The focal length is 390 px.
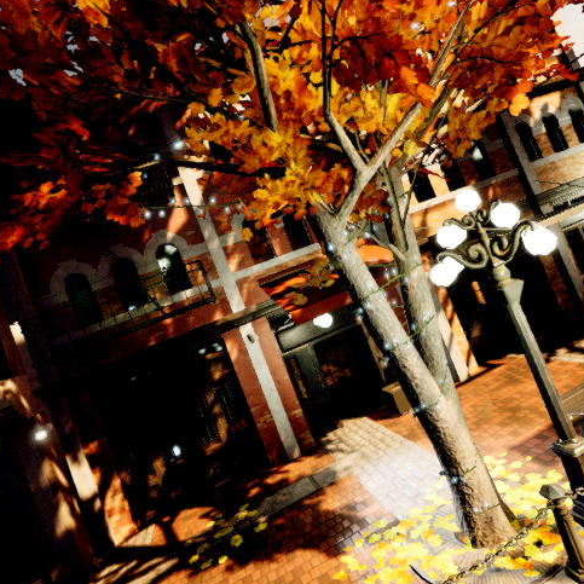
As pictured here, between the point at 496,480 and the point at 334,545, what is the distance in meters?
2.35

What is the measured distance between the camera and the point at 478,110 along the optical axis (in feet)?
33.4

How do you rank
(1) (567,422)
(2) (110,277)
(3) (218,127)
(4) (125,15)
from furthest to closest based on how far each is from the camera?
(2) (110,277) > (1) (567,422) > (3) (218,127) > (4) (125,15)

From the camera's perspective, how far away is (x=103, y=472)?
25.8 feet

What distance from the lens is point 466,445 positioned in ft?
14.8

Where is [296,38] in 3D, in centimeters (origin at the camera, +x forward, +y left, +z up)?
(322, -4, 219)

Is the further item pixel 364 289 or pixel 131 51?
pixel 364 289

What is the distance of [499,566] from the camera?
163 inches

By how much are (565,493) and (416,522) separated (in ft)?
6.74

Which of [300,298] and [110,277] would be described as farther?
[110,277]

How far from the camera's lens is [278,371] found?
349 inches

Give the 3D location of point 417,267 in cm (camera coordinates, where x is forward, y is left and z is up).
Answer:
(486, -157, 32)

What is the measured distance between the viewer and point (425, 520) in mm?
5183

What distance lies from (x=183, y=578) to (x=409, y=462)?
3.93 metres

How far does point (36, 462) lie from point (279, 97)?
7.12 meters

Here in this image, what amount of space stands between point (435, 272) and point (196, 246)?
5.96 m

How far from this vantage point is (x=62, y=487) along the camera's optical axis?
6814mm

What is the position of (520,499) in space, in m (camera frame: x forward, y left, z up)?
(4.91, -2.77, -2.50)

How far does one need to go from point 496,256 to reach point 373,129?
1844 millimetres

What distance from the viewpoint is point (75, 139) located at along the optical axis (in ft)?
8.91

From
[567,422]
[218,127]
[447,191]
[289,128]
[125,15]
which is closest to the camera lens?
[125,15]

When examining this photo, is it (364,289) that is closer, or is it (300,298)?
(364,289)

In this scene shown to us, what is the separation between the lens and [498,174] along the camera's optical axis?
10.1 metres
